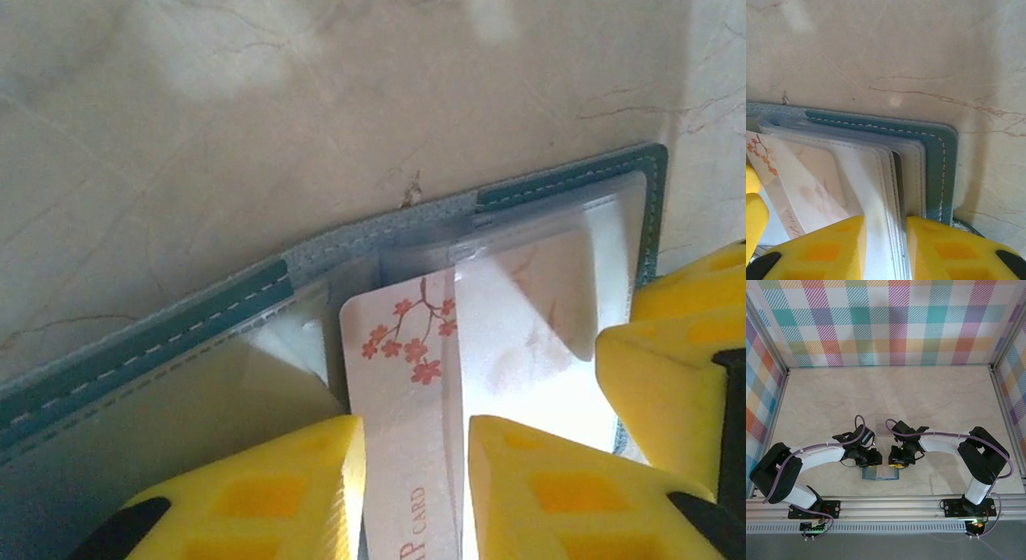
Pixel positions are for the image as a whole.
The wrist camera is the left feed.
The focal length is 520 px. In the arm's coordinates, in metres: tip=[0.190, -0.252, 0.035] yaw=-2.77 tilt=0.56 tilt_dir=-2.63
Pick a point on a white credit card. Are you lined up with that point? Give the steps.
White credit card: pixel (407, 357)
Going straight down, the gripper lands at: (398, 421)
Offset right in the picture ≈ 0.002 m
Offset up in the picture ≈ 0.013 m
Picture right, in the arm's axes = (cos(yaw), sin(yaw)) = (cos(-2.77), sin(-2.77)) = (-0.932, -0.363)
Picture up, in the arm's axes = (-sin(yaw), cos(yaw)) = (0.363, -0.932)
Move = offset right × picture right + offset up × picture up = 0.002 × (-0.932, -0.363) + 0.013 × (0.363, -0.932) = (0.003, -0.013) m
New position = tip + move = (0.190, -0.252) + (0.003, -0.013) = (0.193, -0.265) m
Distance to move = √(0.003² + (-0.013)²) = 0.013 m
Lined up (within 0.02 m)? 0.013 < 0.02, so yes
